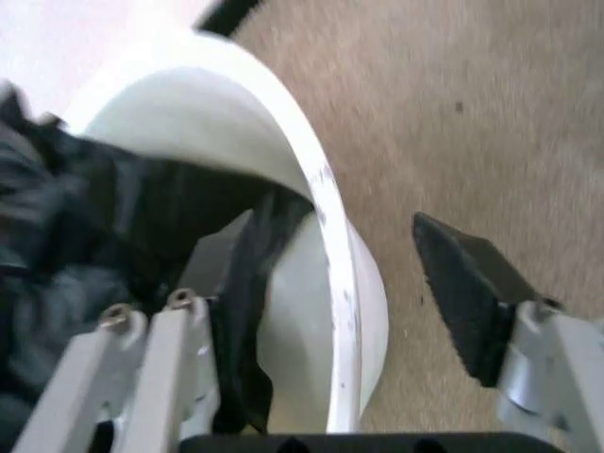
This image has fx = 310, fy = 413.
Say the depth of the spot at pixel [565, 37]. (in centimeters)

I'd say 33 centimeters.

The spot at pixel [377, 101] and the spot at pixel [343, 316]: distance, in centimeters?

roughly 35 centimeters

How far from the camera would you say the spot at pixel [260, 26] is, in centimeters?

Around 53 centimeters.

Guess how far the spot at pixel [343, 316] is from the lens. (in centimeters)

The depth is 11 centimeters.

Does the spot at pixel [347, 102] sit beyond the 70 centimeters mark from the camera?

nope

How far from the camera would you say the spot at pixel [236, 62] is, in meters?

The depth is 0.15 meters.

